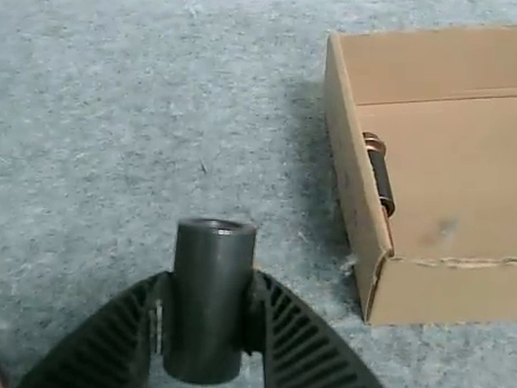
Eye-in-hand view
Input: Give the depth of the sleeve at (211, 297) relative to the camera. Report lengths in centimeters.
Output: 11.4cm or so.
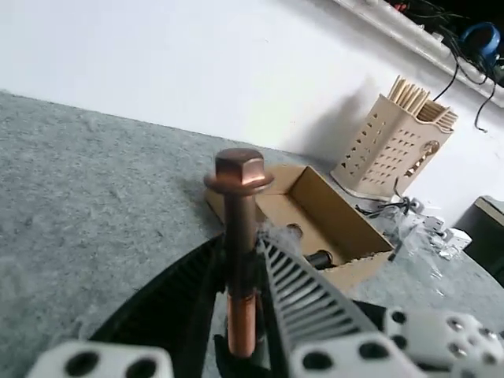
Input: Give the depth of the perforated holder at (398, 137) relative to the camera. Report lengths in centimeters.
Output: 58.0cm or so.
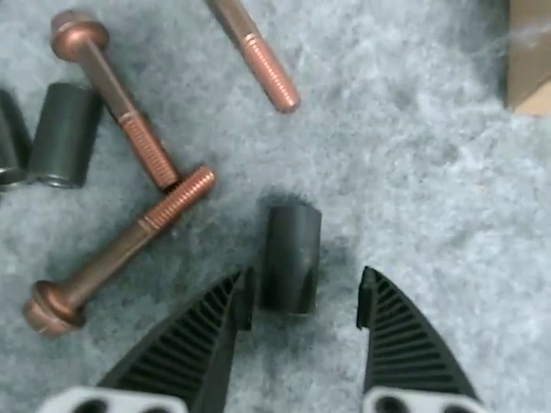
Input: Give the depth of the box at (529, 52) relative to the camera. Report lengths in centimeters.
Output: 12.8cm or so.
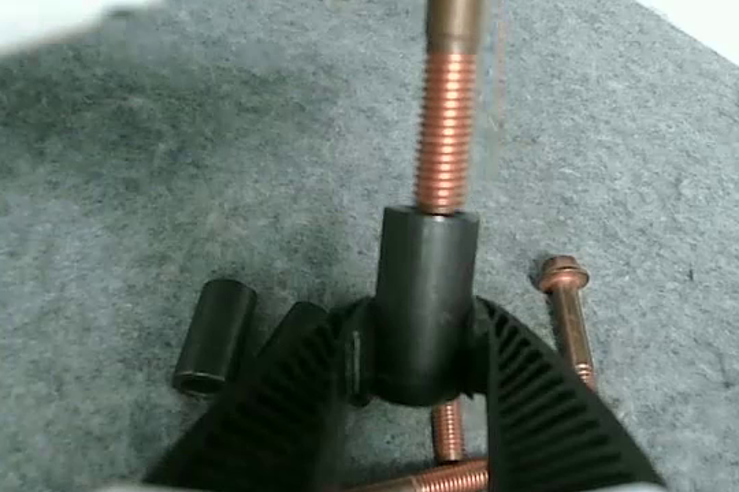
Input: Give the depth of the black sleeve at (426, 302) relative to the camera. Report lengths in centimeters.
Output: 11.7cm or so.
